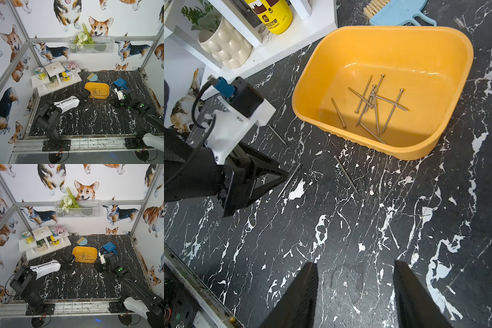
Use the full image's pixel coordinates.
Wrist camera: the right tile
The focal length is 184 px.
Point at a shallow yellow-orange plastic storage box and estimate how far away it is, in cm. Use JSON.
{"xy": [456, 93], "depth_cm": 20.2}
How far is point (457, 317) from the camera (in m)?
0.20
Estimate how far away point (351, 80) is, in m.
0.35
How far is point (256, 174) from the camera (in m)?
0.25
